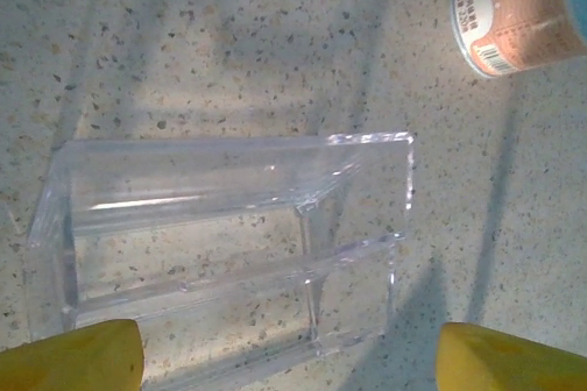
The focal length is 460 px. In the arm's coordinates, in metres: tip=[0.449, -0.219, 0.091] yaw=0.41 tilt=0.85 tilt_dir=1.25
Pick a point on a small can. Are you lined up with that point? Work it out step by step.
Small can: pixel (539, 2)
Spot straight below the gripper: (152, 301)
Offset right in the picture ~ 0.180 m
Offset up in the picture ~ 0.142 m
Picture right, in the arm's axes = (cos(yaw), sin(yaw)) = (cos(0.41), sin(0.41)) = (0.917, 0.399)
Picture up, in the arm's axes = (-sin(yaw), cos(yaw)) = (-0.399, 0.917)
Move = offset right * picture right + offset up * picture up = 0.180 * (0.917, 0.399) + 0.142 * (-0.399, 0.917) = (0.108, 0.202) m
Goal = tip + move = (0.449, -0.219) + (0.108, 0.202) = (0.557, -0.017) m
Distance to move = sqrt(0.108**2 + 0.202**2) = 0.229 m
Lined up (within 0.02 m)? 0.229 >= 0.02, so no
